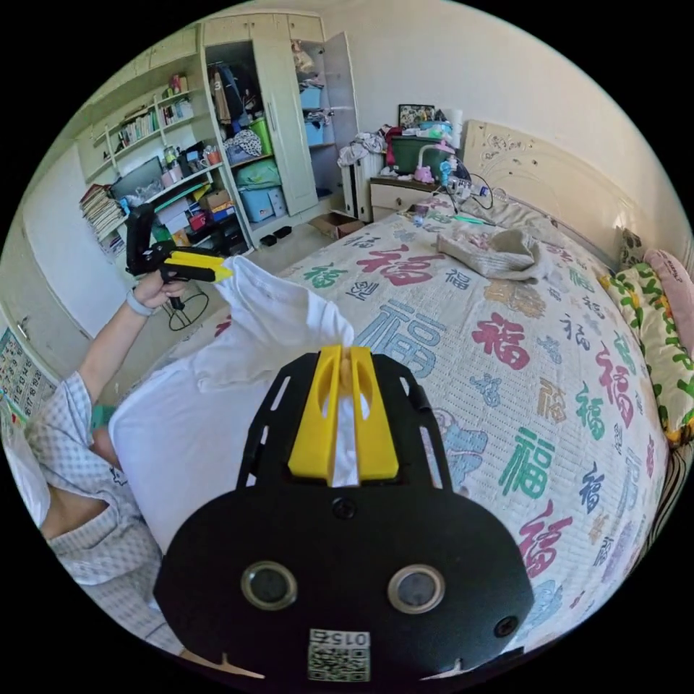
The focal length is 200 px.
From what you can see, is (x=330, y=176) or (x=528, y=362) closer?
(x=528, y=362)

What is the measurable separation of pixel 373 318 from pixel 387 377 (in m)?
0.296

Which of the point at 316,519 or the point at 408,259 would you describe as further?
the point at 408,259

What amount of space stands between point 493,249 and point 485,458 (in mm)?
580

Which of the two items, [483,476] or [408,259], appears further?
[408,259]

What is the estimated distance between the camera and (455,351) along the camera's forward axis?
0.323m

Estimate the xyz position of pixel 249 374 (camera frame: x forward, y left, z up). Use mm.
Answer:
(337, 176, -44)

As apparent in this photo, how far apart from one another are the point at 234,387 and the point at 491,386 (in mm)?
437

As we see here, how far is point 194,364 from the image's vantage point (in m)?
0.357

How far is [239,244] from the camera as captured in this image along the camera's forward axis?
1.572 meters

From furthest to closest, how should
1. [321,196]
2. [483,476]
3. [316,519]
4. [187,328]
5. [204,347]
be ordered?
[321,196] > [187,328] > [204,347] > [483,476] > [316,519]

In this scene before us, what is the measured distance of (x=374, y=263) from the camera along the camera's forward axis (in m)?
0.517

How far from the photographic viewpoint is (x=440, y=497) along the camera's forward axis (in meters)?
0.045

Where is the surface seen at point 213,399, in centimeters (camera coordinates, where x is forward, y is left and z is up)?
(31.3, 24.1, -8.9)

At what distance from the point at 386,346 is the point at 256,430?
0.955ft

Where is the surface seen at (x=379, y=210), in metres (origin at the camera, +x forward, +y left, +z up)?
(1.359, -0.251, 1.092)

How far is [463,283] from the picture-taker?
0.429m

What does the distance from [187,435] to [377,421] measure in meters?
0.374

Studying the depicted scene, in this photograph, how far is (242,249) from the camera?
161.9 centimetres

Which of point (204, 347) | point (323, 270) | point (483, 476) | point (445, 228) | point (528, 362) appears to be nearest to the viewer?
point (483, 476)

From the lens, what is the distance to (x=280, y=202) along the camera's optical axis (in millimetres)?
1699

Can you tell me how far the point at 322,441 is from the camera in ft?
0.217

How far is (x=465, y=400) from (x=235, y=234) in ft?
6.652
